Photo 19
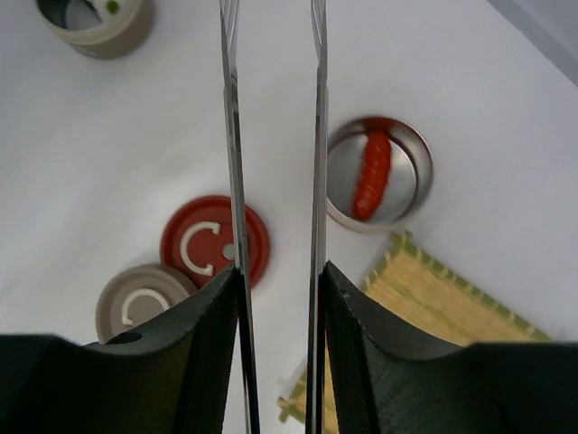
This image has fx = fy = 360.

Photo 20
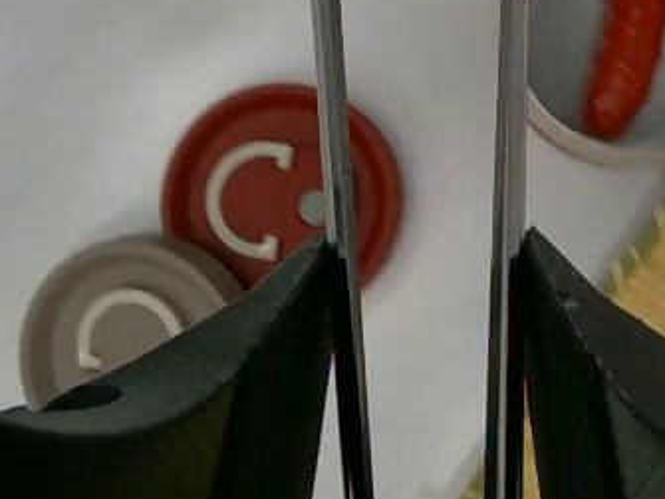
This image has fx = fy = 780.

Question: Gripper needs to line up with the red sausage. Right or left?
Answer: right

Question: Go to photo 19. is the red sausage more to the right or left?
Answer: right

